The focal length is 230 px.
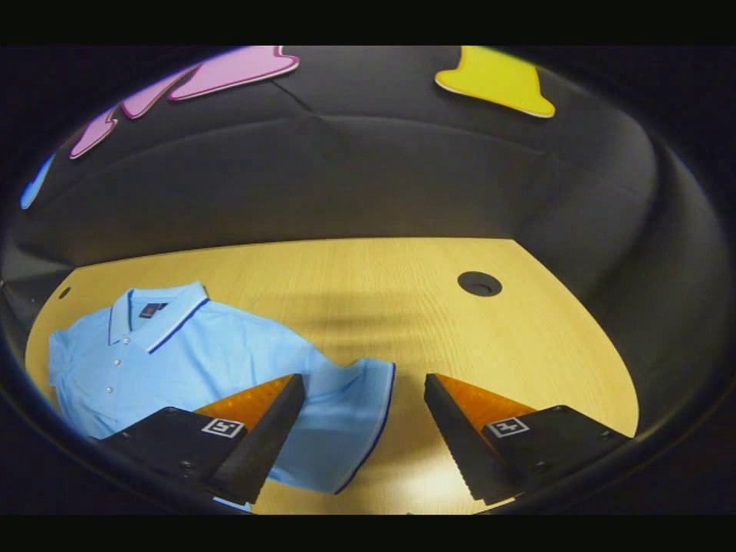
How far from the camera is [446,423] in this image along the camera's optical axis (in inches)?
3.61

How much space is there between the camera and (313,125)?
240mm

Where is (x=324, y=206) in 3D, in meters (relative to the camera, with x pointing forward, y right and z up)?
(0.351, -0.068, 0.127)

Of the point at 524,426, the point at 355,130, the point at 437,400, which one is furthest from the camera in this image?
the point at 355,130

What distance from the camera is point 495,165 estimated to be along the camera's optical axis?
0.987ft

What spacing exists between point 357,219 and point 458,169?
198 mm

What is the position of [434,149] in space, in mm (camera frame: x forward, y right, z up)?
(285, 100, 218)

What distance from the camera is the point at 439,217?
388 mm

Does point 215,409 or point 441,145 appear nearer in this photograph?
point 215,409

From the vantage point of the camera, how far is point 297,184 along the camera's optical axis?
12.40 inches

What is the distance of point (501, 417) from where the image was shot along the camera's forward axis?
2.79 inches

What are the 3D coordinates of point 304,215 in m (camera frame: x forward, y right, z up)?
(0.362, -0.103, 0.116)

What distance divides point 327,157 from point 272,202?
0.12 meters

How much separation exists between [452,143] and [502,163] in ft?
0.34

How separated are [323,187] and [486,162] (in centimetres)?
27.1

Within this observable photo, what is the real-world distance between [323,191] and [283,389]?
0.31 m

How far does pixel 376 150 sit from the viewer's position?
285 millimetres

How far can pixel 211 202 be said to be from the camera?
1.018ft

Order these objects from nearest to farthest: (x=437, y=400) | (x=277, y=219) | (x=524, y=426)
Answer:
(x=524, y=426) → (x=437, y=400) → (x=277, y=219)

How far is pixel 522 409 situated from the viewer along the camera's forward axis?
2.83 inches

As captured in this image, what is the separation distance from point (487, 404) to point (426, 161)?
1.141 feet

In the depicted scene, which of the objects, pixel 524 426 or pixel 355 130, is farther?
pixel 355 130

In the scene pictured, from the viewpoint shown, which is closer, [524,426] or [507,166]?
[524,426]
